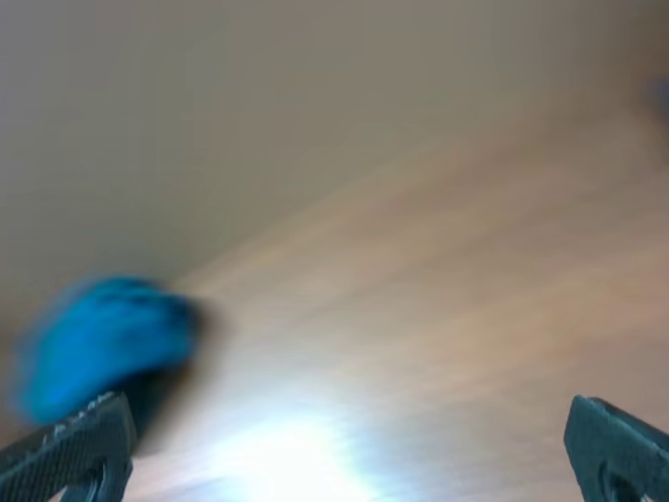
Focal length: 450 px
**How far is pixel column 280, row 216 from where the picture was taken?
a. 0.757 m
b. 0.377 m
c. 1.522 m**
a

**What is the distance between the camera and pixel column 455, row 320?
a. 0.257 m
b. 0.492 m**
b

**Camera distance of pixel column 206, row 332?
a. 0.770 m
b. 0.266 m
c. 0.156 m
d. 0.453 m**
a

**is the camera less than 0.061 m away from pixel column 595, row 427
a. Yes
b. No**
b

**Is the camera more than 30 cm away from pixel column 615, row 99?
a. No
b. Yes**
b

